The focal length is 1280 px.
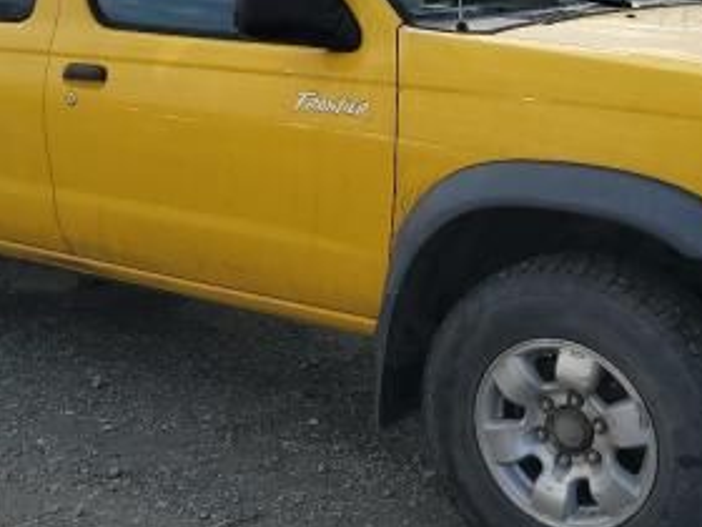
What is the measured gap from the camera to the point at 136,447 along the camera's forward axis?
4278mm

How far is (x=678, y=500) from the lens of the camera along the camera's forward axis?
3.04m

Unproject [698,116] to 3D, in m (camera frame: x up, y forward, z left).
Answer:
(0.33, 2.89, -0.79)

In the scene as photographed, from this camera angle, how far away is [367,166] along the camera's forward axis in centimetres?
346

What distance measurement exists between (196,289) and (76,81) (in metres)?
0.76

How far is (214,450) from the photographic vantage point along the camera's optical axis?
14.0ft

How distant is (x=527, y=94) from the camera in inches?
124

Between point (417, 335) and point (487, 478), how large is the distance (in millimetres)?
441

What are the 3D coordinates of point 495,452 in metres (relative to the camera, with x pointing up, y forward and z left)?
(-0.49, 3.36, -0.38)

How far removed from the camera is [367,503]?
3.87 metres

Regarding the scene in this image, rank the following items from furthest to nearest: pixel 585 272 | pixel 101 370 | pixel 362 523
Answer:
pixel 101 370 → pixel 362 523 → pixel 585 272

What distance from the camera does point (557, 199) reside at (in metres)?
3.07

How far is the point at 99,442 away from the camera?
14.2 feet

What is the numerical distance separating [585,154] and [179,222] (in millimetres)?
1398

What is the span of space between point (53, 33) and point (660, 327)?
7.34ft

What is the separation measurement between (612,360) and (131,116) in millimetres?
1698

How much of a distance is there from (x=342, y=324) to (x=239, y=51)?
2.77 ft

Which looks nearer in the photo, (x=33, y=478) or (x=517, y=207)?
(x=517, y=207)

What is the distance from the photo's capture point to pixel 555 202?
3073mm

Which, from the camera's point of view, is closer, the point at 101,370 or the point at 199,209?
the point at 199,209

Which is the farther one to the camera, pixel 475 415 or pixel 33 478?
pixel 33 478

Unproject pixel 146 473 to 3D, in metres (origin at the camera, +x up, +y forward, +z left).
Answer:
(-0.66, 4.08, 0.64)

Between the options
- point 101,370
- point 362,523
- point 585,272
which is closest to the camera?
point 585,272
